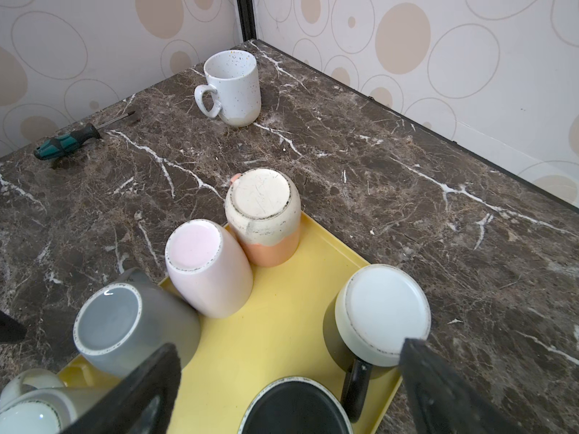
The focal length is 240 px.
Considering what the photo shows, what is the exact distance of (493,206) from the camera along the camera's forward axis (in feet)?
1.202

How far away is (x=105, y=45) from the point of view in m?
0.510

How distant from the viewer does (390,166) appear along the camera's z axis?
41.2 centimetres

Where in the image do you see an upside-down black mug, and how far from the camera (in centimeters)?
(294, 408), 17.1 centimeters

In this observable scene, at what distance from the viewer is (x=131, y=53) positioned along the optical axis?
0.548m

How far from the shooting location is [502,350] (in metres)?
0.269

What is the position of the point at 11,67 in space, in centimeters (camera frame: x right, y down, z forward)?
(-49.8, -25.2, 43.6)

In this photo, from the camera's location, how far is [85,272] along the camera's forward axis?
0.329 metres

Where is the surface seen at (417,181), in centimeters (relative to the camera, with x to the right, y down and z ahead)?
(20.9, -5.4, 39.4)

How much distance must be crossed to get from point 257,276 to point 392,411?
0.197 metres

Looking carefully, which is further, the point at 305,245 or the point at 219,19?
the point at 219,19

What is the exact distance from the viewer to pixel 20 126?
1.598ft

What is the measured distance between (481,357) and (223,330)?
0.290 meters

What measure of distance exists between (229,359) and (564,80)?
1.804 feet

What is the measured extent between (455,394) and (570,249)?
16.86 inches

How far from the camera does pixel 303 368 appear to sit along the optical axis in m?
0.264

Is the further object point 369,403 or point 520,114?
point 520,114

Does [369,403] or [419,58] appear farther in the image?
[419,58]
